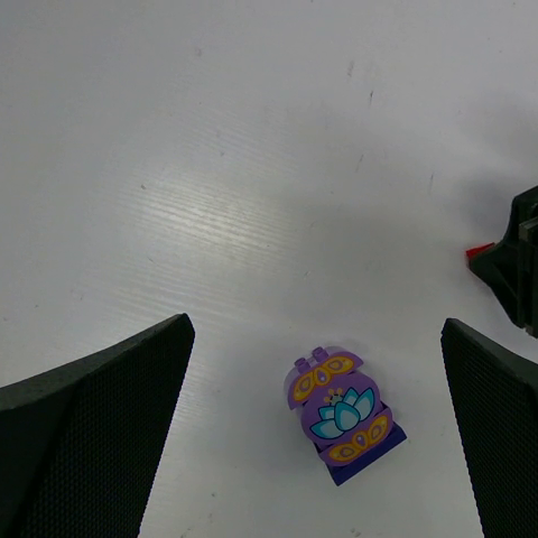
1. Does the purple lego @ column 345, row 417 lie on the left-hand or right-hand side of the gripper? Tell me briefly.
Right, judging by the image.
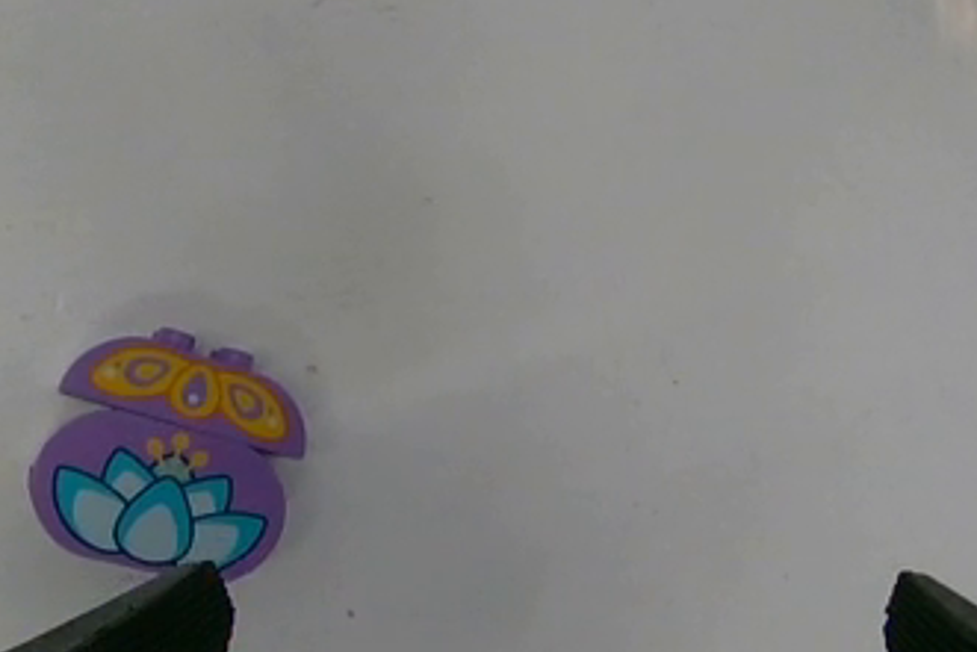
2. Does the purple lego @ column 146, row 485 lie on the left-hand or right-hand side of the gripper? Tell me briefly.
Left, judging by the image.
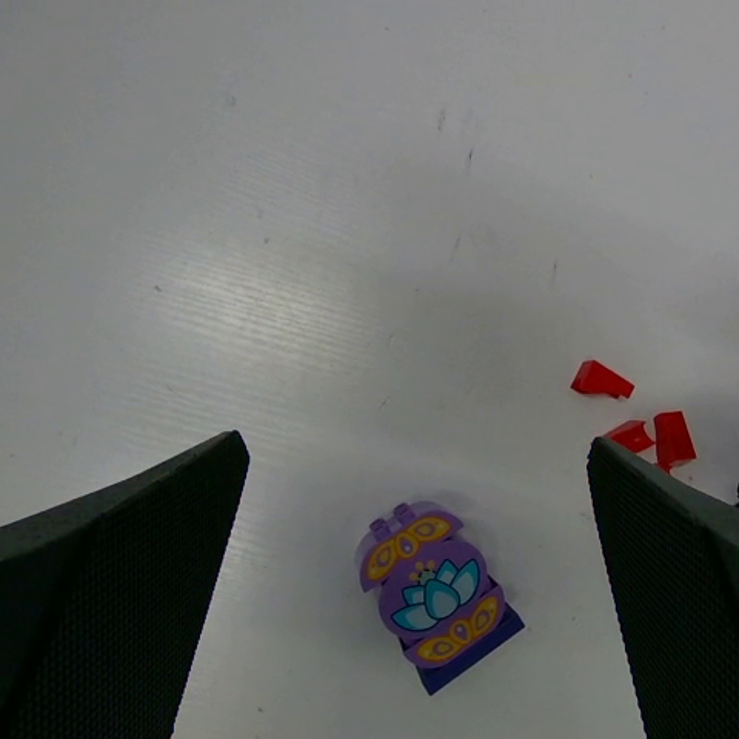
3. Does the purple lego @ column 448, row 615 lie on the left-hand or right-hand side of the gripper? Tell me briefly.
Right, judging by the image.
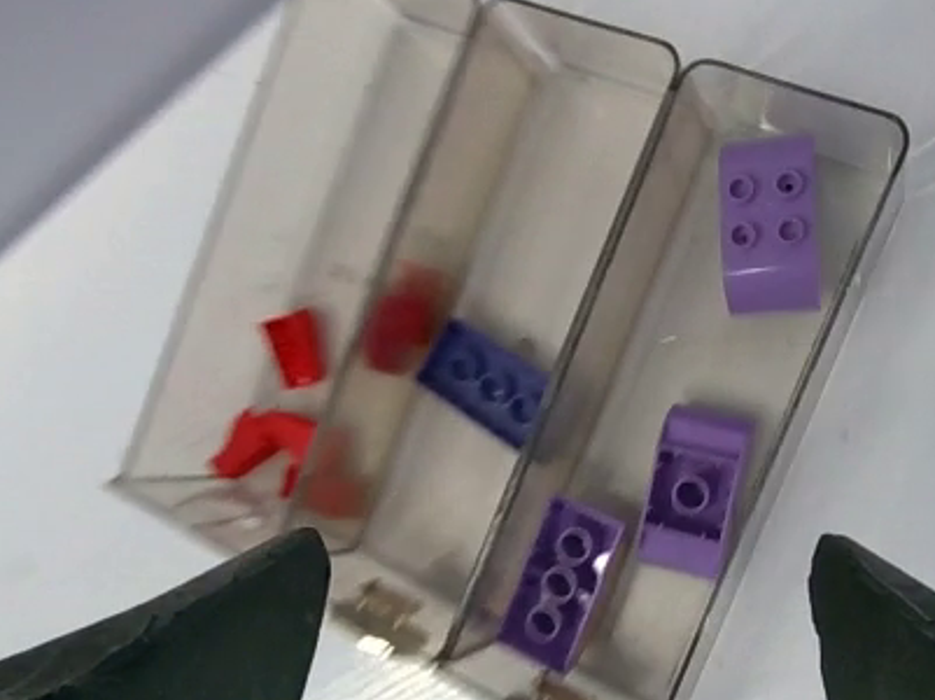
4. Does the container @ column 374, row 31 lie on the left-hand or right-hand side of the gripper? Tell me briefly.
Left, judging by the image.
